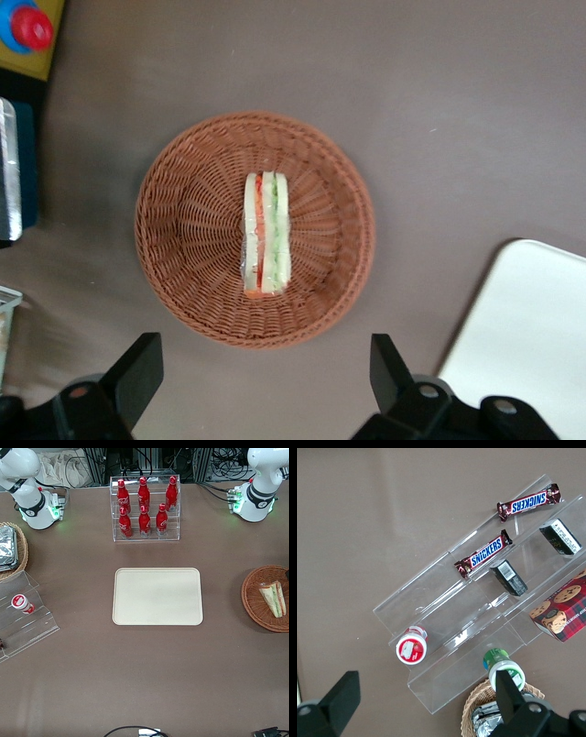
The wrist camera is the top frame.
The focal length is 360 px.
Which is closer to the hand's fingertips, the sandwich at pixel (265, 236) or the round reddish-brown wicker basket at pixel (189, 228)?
the sandwich
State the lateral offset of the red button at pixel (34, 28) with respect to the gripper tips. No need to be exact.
27 centimetres left
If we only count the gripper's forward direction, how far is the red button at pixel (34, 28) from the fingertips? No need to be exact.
27 centimetres
